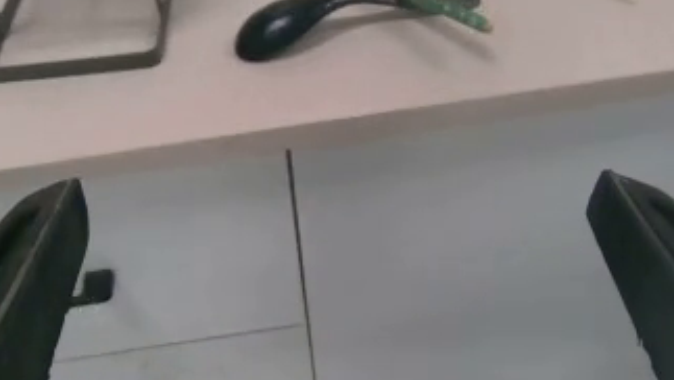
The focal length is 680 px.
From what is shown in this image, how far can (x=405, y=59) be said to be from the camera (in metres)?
0.426

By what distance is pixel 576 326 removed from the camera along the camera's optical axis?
66.0 cm

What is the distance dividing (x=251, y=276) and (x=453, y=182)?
0.541 ft

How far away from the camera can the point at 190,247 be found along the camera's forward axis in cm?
47.3

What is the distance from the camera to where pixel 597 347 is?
70.1 centimetres

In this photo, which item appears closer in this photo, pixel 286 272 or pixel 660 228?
pixel 660 228

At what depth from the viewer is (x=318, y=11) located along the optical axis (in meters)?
0.428

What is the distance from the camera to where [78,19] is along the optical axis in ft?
1.543

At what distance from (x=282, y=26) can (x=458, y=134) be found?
0.418 feet

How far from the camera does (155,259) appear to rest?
1.563 feet

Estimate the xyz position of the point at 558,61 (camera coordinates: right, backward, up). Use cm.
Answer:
(13.1, -42.0, 7.6)

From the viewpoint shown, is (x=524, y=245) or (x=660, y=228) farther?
(x=524, y=245)

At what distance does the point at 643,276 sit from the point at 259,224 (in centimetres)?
37.1

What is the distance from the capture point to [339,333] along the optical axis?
23.30 inches

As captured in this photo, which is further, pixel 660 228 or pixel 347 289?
pixel 347 289

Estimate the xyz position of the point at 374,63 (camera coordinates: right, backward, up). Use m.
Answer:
(0.022, -0.424, 0.077)

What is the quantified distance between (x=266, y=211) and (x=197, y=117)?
91 mm
